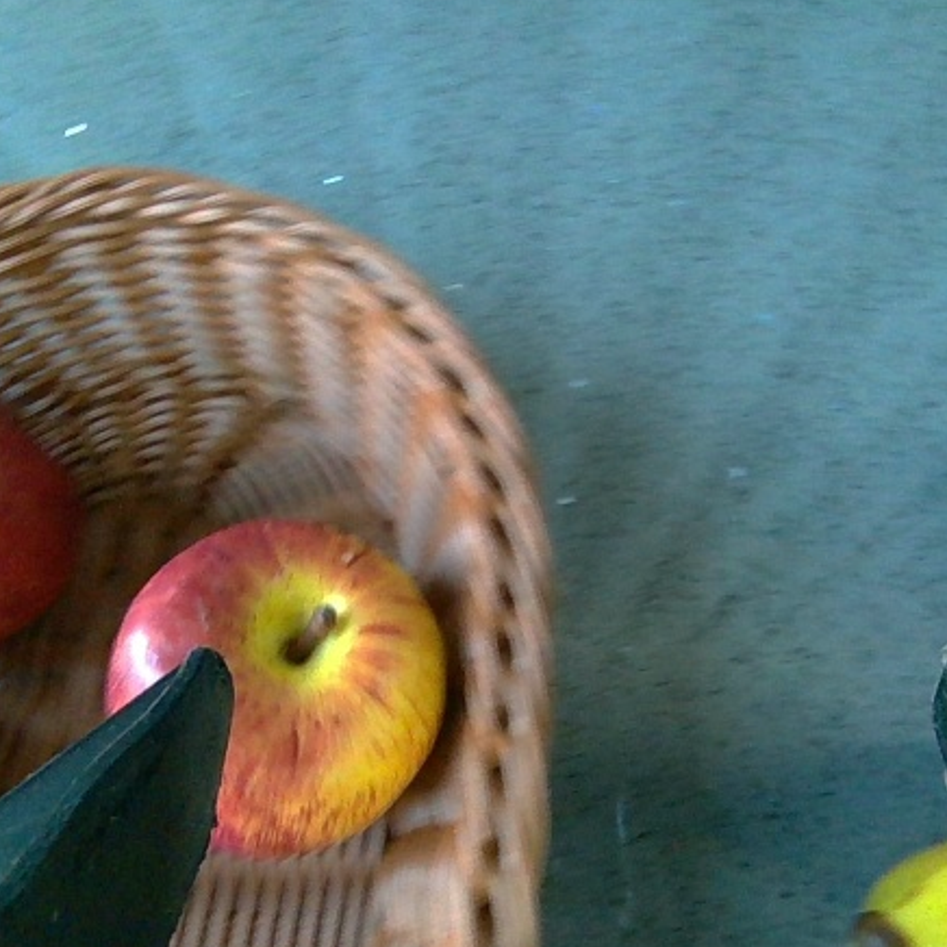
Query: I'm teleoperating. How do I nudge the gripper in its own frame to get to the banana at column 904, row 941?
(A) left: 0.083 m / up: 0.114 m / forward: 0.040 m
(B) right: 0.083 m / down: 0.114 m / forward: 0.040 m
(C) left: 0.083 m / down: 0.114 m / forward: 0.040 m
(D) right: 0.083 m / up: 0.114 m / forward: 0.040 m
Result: B
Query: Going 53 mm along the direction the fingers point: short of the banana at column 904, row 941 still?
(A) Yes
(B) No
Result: B
